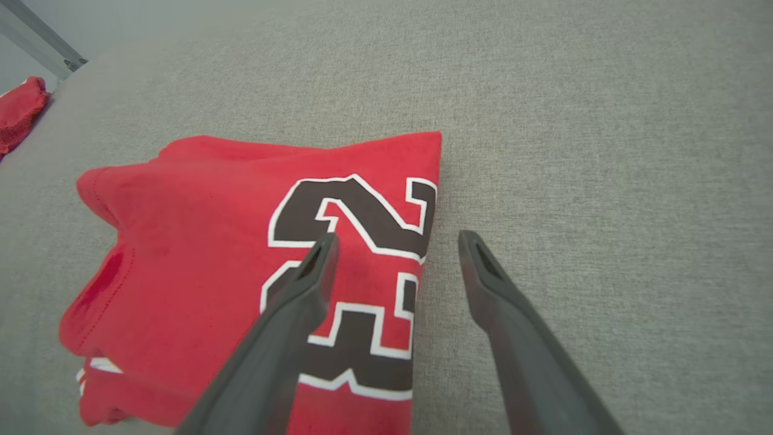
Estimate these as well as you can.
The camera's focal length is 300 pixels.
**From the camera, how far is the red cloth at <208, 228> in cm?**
14.6 centimeters

